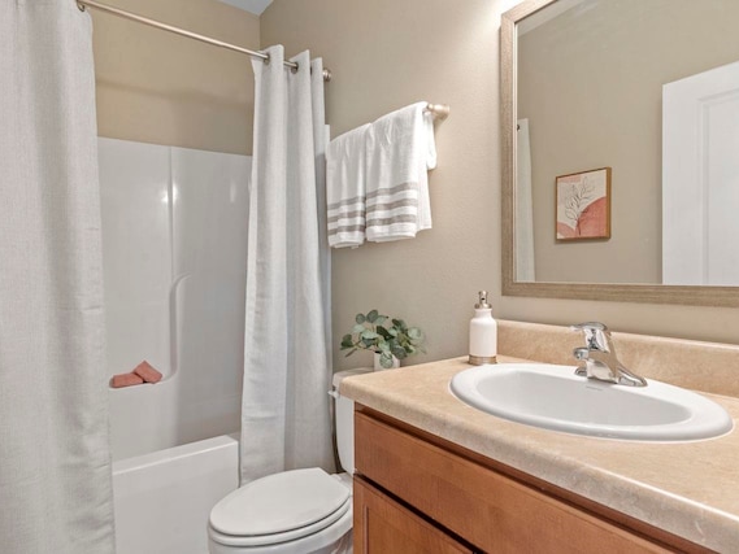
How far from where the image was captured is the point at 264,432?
5.57 feet

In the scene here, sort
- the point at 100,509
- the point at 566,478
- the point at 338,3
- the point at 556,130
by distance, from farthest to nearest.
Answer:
the point at 338,3 > the point at 100,509 > the point at 556,130 > the point at 566,478

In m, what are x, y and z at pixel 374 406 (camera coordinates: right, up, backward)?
(0.01, -0.25, -0.82)

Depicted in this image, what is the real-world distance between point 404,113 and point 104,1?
1.80 meters

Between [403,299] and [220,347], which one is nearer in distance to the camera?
[403,299]

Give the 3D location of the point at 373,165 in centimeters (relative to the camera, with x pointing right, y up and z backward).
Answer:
(1, 39, -149)

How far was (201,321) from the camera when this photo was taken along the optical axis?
2.19m

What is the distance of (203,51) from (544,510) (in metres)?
2.58

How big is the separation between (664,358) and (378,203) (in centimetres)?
92

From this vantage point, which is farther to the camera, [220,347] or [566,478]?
[220,347]

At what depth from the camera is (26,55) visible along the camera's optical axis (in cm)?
127

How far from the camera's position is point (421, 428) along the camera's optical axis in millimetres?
729

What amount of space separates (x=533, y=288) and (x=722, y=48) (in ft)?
2.02

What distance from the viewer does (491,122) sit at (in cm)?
122

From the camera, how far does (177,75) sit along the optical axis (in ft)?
7.30

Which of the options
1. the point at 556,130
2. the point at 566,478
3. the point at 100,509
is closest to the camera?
the point at 566,478

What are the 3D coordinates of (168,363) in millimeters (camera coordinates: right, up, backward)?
(-1000, -432, -2098)

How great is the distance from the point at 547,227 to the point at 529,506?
0.74 m

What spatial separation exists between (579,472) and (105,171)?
2.18 m

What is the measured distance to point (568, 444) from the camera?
562 mm

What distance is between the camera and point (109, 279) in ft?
6.40

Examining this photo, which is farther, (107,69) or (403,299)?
(107,69)

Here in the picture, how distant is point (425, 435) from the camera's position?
740 mm
